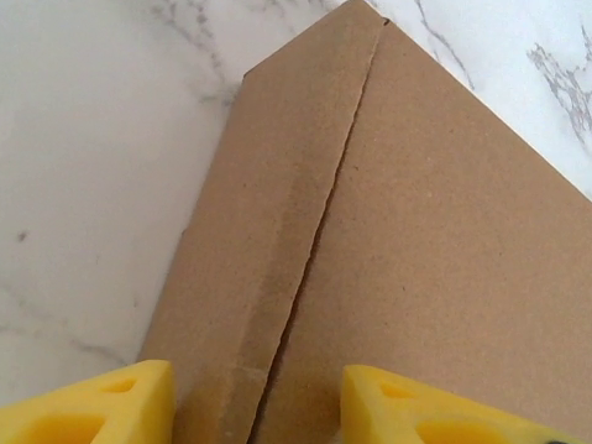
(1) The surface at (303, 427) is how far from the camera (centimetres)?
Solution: 8.8
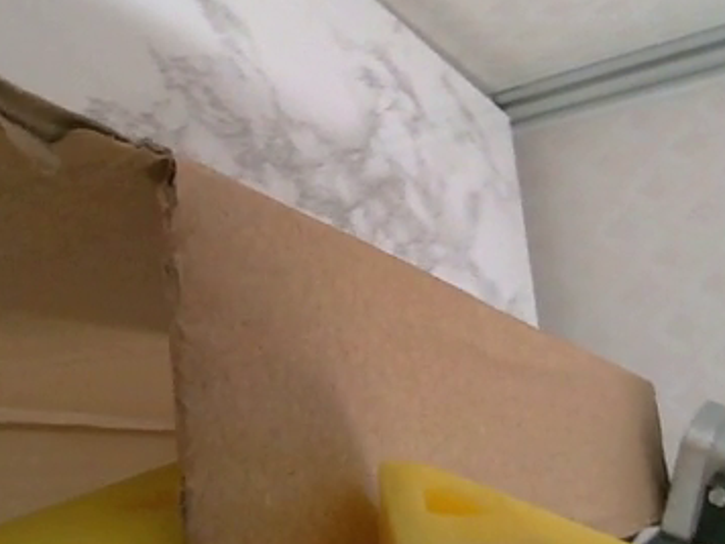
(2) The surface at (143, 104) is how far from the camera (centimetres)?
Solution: 31.8
